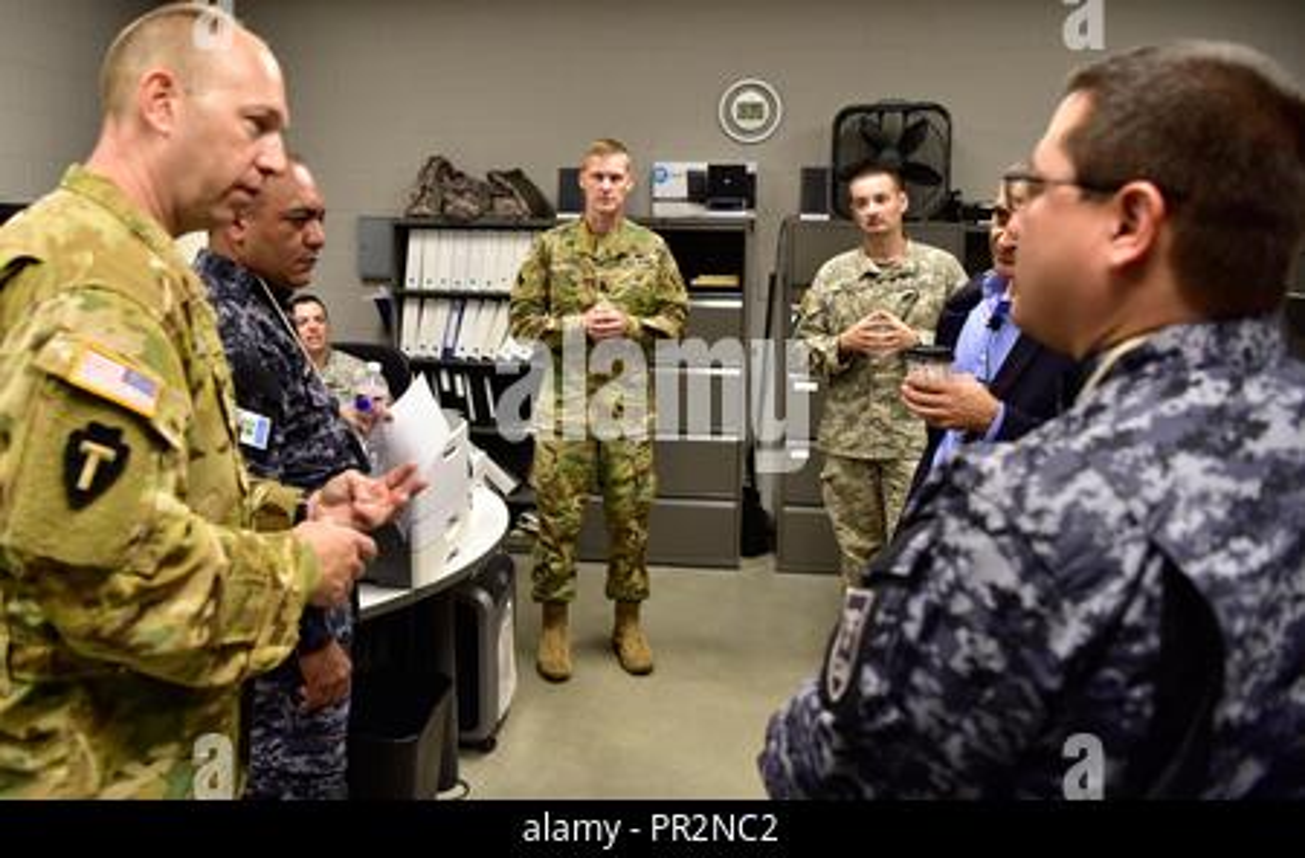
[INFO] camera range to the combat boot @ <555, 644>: 167.7 in.
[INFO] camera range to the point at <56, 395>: 76.2 in.
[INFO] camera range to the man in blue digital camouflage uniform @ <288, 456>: 104.7 in.
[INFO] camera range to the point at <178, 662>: 79.5 in.
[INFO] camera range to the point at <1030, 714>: 70.7 in.
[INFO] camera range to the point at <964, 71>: 216.2 in.
